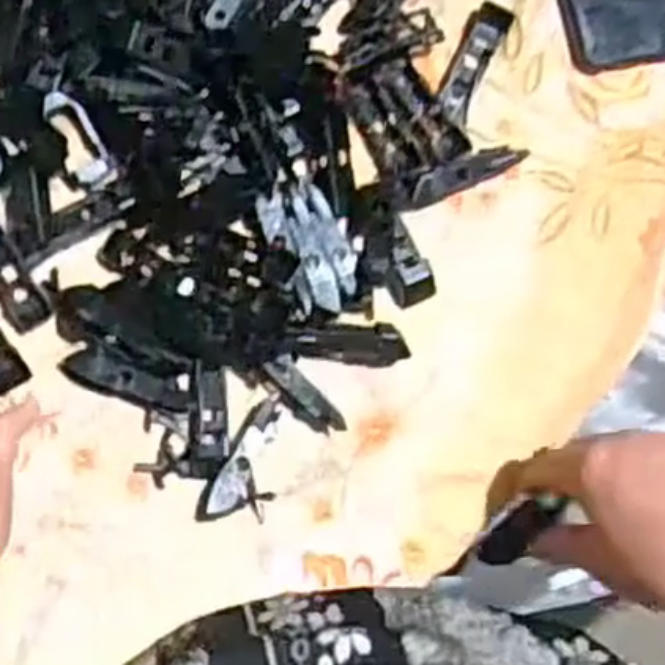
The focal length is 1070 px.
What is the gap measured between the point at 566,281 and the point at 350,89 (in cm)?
14.8

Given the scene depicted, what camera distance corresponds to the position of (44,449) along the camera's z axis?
0.504 m

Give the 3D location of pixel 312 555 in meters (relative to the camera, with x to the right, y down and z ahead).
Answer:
(-0.010, 0.108, 0.519)

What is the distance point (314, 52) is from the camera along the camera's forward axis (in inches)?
21.04

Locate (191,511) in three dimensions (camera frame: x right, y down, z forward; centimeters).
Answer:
(-6.8, 8.6, 51.1)

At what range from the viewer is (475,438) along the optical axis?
0.539 meters

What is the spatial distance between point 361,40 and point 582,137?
4.91 inches

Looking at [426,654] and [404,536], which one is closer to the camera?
[426,654]

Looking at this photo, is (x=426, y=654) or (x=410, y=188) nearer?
(x=426, y=654)

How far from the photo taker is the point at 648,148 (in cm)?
55.9

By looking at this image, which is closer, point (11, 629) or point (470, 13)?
point (11, 629)

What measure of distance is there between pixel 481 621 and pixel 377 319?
0.151 m

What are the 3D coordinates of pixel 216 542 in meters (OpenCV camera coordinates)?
(-0.056, 0.100, 0.511)

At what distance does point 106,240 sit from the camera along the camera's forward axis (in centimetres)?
51.1

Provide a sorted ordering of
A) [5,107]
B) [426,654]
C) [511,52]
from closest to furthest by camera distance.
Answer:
1. [426,654]
2. [5,107]
3. [511,52]

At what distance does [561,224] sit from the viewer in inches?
21.88

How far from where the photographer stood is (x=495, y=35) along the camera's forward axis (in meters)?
0.554

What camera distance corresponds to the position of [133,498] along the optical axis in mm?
509

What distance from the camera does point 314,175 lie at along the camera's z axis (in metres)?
0.527

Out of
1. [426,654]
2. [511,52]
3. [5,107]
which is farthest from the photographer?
[511,52]

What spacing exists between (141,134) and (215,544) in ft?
0.661

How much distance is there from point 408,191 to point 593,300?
11.2 cm

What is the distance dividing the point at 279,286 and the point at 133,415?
0.311 ft
